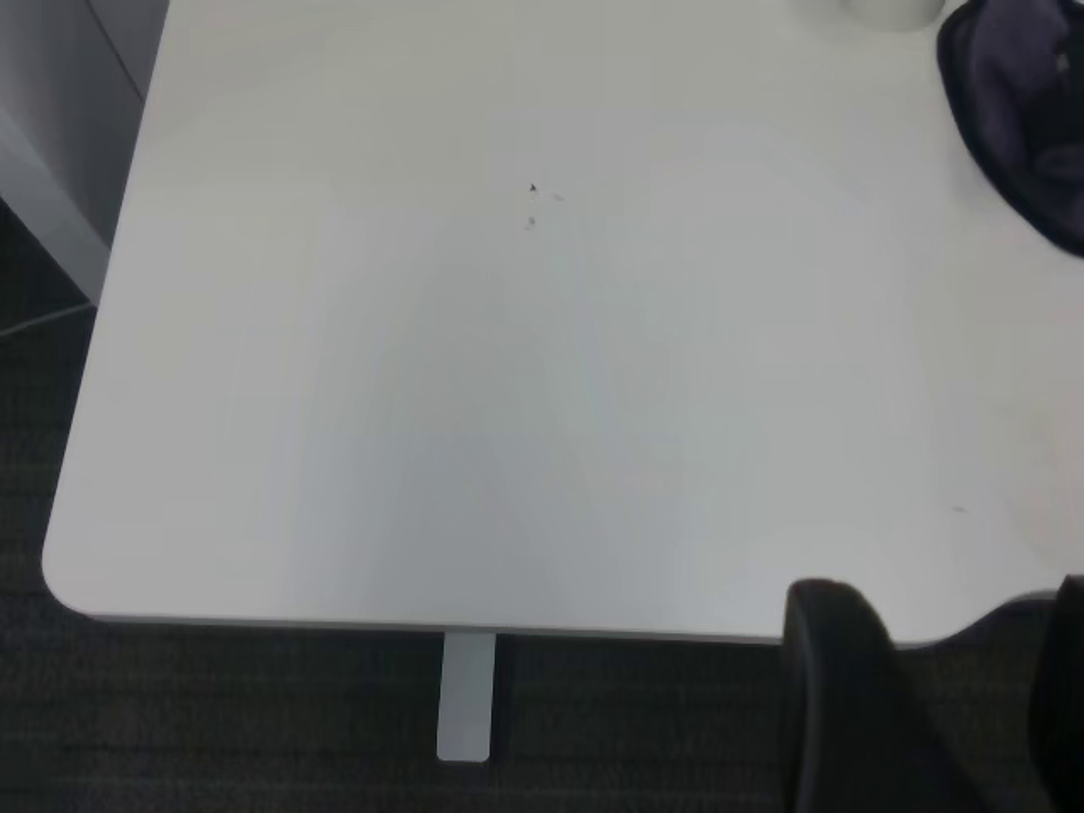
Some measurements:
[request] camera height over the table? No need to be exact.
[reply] 469mm
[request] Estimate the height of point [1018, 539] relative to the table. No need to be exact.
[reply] 0mm
